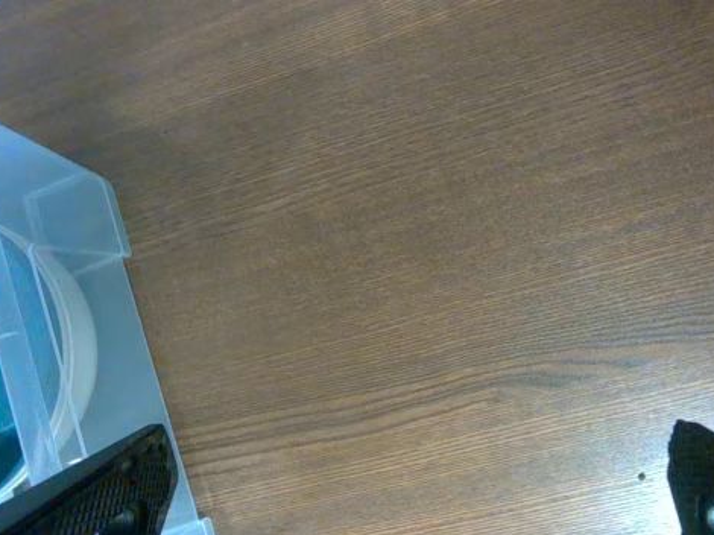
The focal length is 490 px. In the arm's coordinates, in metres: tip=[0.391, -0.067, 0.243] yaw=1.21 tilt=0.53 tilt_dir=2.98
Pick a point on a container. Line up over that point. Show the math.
Container: at (31, 204)
Going straight down, the gripper lands at: (453, 356)
Offset right in the image ≈ -0.257 m
Offset up in the image ≈ 0.094 m
Image right, in the arm's axes = (cos(yaw), sin(yaw)) = (cos(1.21), sin(1.21)) = (0.353, 0.936)
Image up, in the arm's axes = (-sin(yaw), cos(yaw)) = (-0.936, 0.353)
Move = offset right * image right + offset up * image up = -0.257 * (0.353, 0.936) + 0.094 * (-0.936, 0.353) = (-0.179, -0.207) m
New position = tip + move = (0.391, -0.067) + (-0.179, -0.207) = (0.212, -0.274) m
Distance to move = sqrt((-0.179)^2 + (-0.207)^2) = 0.274 m
Already lined up (within 0.02 m)? 0.274 >= 0.02, so no
